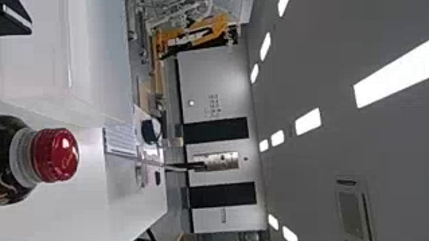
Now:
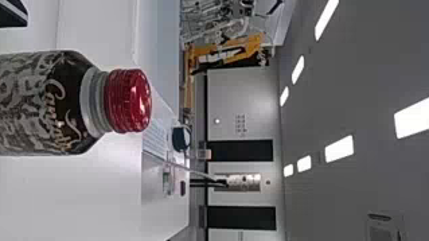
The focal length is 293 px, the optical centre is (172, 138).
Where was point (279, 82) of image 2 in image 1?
[248, 60]
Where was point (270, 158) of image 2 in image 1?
[246, 135]
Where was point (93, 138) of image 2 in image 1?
[27, 188]
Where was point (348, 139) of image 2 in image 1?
[315, 112]
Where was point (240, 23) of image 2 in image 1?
[204, 4]
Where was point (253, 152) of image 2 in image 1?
[229, 131]
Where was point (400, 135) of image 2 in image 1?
[359, 105]
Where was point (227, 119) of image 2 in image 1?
[201, 100]
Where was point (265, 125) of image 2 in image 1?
[238, 104]
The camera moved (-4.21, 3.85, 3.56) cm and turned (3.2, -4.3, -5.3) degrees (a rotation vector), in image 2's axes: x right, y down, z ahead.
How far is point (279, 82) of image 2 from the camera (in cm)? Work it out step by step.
Same point in image 1: (248, 60)
Lens distortion: small
With the camera's turn undone = (248, 60) rotated by (-3.2, 4.3, 5.3) degrees = (277, 84)
Parallax in x = 277 - 279 = -2 px, too small to triangulate
Estimated depth ≈ 764.0 cm
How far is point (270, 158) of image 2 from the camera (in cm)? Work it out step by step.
Same point in image 1: (246, 135)
Lens distortion: small
With the camera's turn undone = (246, 135) rotated by (-3.2, 4.3, 5.3) degrees = (269, 160)
Parallax in y = 160 - 158 = 2 px, too small to triangulate
Estimated depth ≈ 763.4 cm
